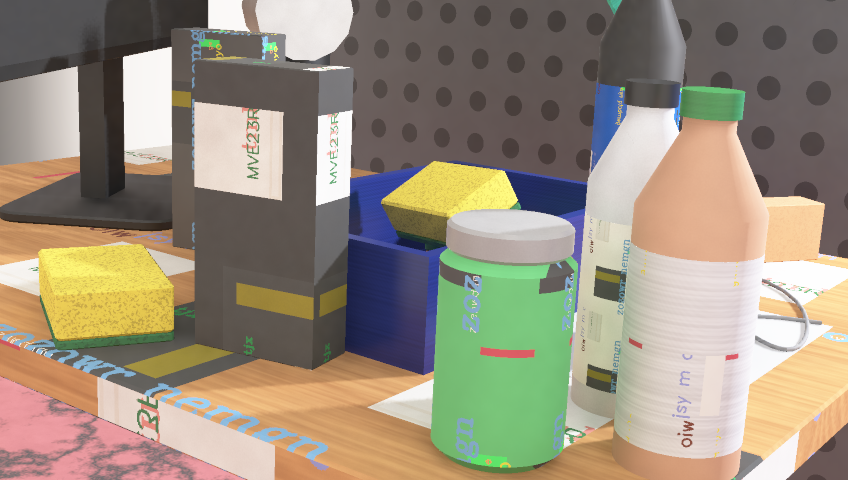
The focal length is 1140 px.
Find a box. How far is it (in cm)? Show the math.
Location: (272, 208)
Edges: (264, 359), (274, 60)
Apparent size = √((274 - 264)² + (359 - 60)²) = 299 px
Physical size ≈ 18.5 cm
Distance = focal length · physical size / apparent size = 1140 · 18.5 / 299 = 70.5 cm
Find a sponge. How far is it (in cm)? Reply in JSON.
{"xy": [445, 198], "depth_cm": 83.9}
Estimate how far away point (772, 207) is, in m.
1.01
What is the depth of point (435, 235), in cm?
84.8
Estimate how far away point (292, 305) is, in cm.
69.3
